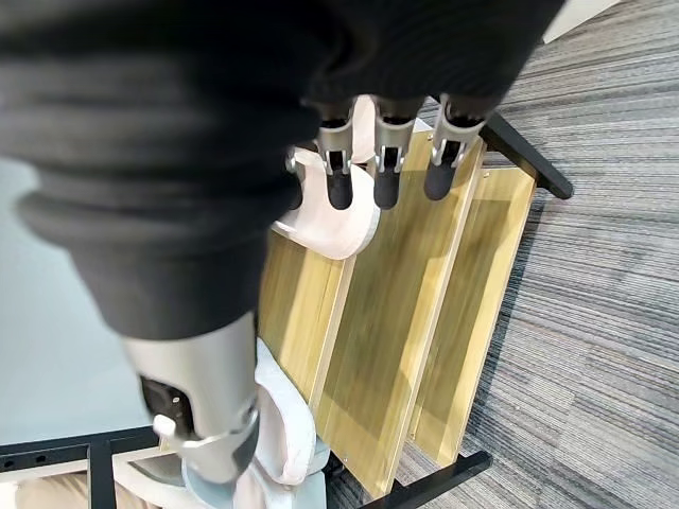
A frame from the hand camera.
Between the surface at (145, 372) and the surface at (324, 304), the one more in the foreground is the surface at (145, 372).
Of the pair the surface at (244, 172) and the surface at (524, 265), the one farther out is the surface at (524, 265).
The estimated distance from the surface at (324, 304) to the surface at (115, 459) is 34.3 cm.
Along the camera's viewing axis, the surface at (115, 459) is 42.4 cm out.
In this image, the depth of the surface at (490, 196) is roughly 57.5 cm.
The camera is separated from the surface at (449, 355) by 59.6 cm.
